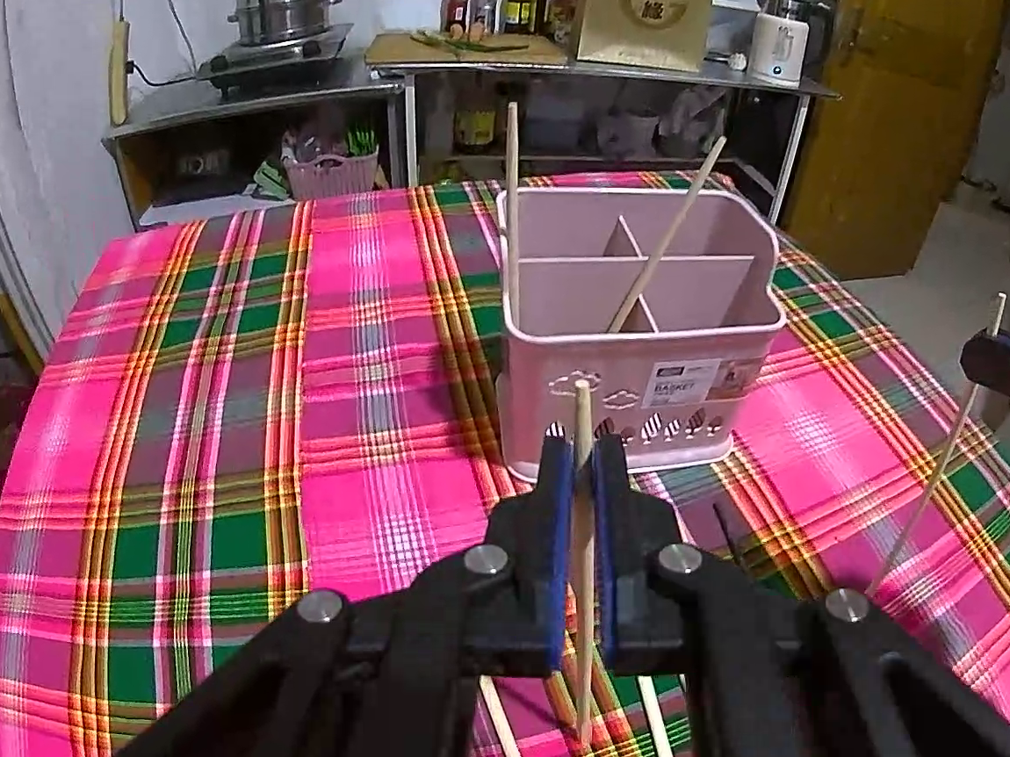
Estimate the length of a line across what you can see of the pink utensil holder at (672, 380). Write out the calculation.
Actual size: about 16.7 cm
Opposite edges: (641, 190), (641, 471)
Size in pixels = 471 - 190 = 281 px
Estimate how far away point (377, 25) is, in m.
1.276
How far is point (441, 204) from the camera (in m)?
0.557
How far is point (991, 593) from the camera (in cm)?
24.1
